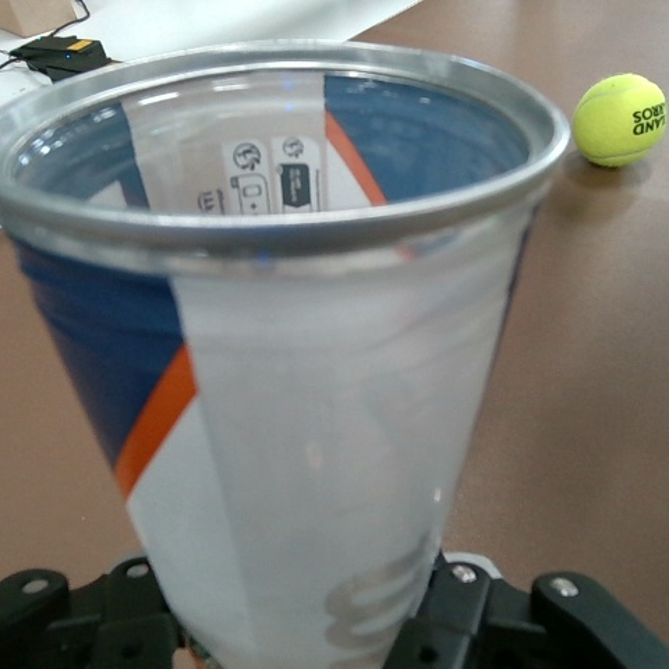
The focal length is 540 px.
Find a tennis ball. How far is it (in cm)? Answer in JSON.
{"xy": [622, 112], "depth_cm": 39.0}
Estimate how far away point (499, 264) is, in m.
0.10
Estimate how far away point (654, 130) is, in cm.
39.4
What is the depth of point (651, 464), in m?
0.25
